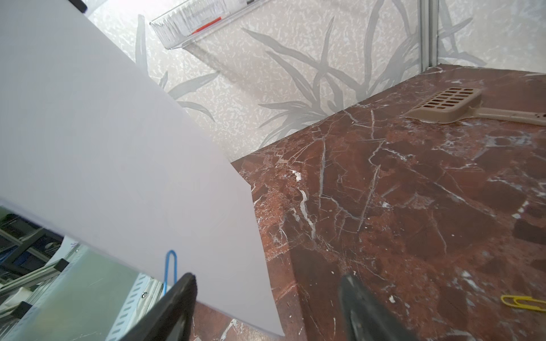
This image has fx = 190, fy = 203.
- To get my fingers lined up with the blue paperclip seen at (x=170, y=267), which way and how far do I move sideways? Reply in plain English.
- 2.1 in to the left to line up with the blue paperclip seen at (x=170, y=267).
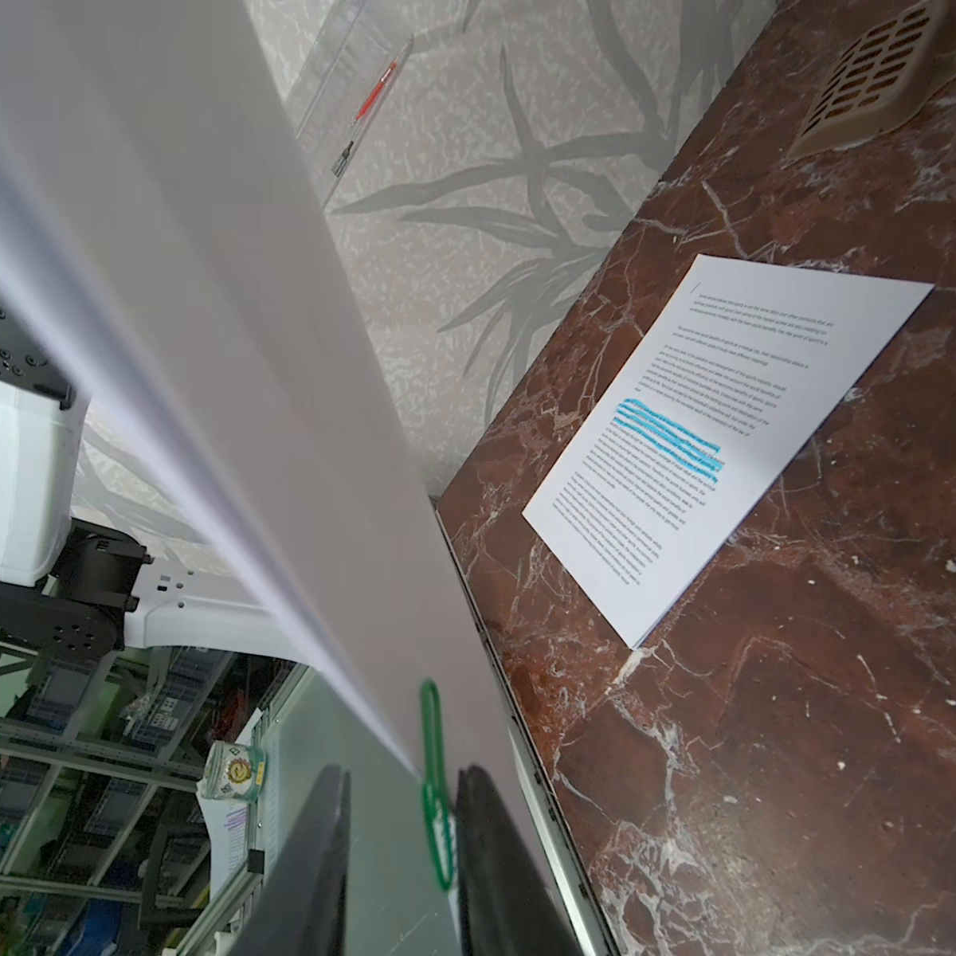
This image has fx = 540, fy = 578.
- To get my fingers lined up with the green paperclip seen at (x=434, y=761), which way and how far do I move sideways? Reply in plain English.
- 0.2 in to the right to line up with the green paperclip seen at (x=434, y=761).
